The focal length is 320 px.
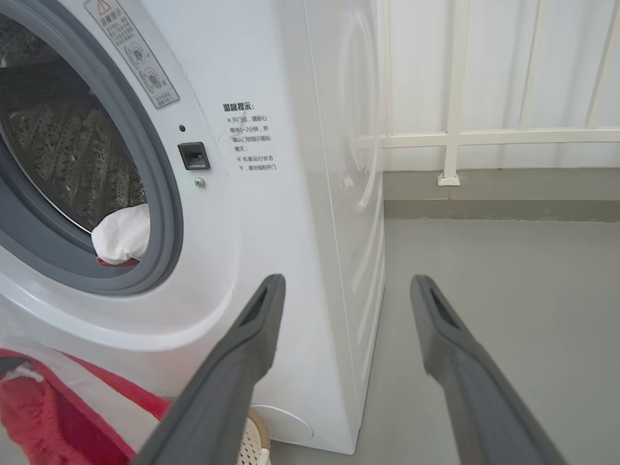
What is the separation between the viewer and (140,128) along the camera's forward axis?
0.830 ft

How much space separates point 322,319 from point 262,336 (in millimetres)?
215

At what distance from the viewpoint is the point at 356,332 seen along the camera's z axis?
387mm

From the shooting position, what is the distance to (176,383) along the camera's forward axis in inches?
17.09

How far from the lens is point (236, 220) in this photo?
0.253 metres

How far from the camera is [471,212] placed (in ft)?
2.922

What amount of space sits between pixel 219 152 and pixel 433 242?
2.414 feet

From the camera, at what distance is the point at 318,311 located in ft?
0.919

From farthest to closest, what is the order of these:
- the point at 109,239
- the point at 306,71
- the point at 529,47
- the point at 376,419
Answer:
the point at 529,47 → the point at 376,419 → the point at 109,239 → the point at 306,71

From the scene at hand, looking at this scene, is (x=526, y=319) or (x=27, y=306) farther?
(x=526, y=319)

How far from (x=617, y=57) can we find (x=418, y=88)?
0.513 metres

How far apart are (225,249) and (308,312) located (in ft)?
0.313

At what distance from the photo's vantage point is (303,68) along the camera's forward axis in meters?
0.197

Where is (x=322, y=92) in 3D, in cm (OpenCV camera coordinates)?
(0.9, -10.2, 22.8)

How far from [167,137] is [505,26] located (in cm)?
92.2

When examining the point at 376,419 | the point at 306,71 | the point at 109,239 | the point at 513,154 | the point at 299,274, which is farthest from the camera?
the point at 513,154

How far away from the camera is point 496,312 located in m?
0.604

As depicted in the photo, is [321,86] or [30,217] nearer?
[321,86]

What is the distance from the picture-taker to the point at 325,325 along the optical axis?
0.288m

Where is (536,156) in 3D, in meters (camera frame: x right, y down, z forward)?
(0.715, -0.240, 0.925)

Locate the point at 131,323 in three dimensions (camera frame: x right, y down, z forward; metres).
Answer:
(-0.228, 0.117, 0.417)

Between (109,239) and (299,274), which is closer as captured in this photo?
(299,274)
